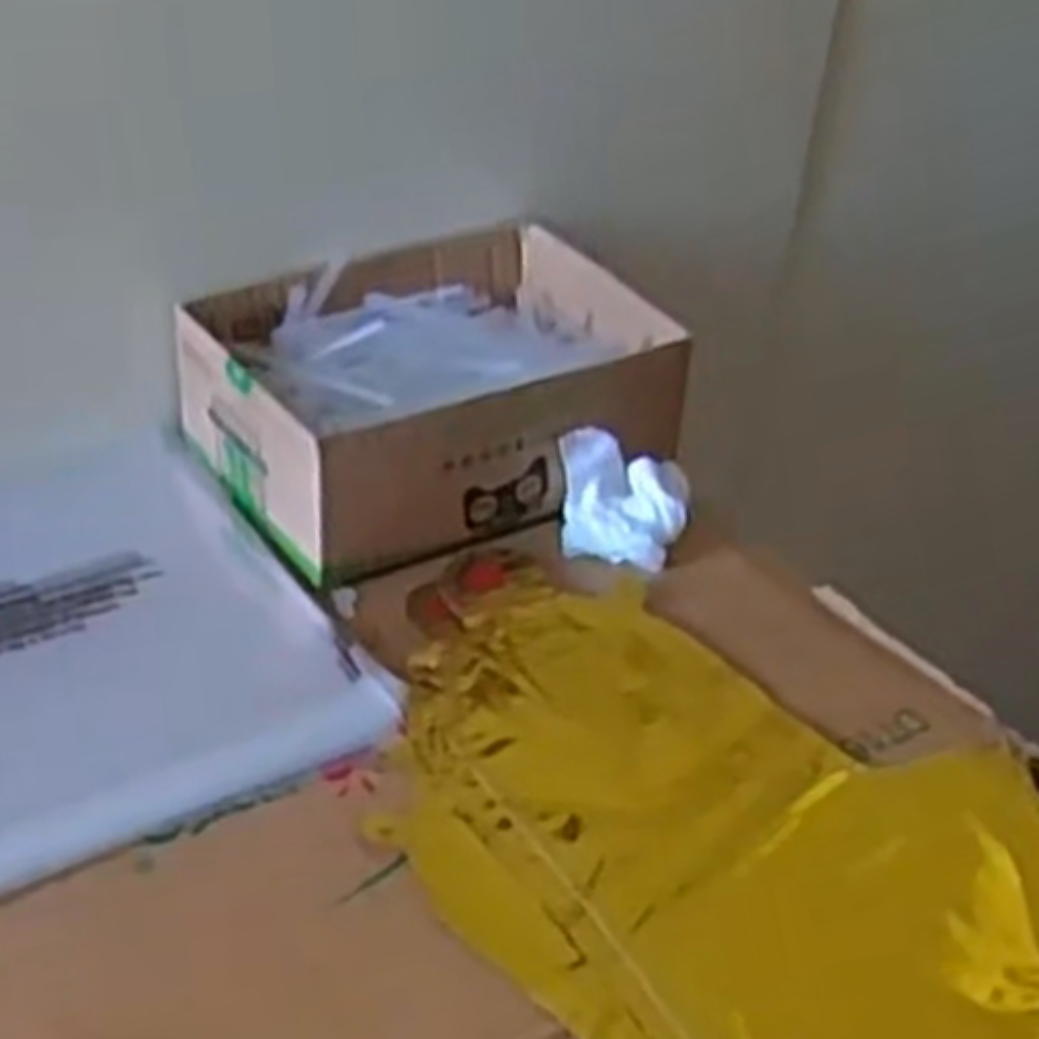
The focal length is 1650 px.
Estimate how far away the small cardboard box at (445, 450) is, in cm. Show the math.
Endpoints: (205, 460), (686, 330)
Real size ≈ 21.7 cm
Size in pixels = √((686 - 205)² + (460 - 330)²) = 498 px
Depth = focal length × real size / size in pixels = 1650 × 21.7 / 498 = 71.9 cm
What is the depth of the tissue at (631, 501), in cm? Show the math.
Endpoints: (608, 431), (608, 564)
Real size ≈ 5.5 cm
Size in pixels = 564 - 431 = 133 px
Depth = focal length × real size / size in pixels = 1650 × 5.5 / 133 = 68.2 cm
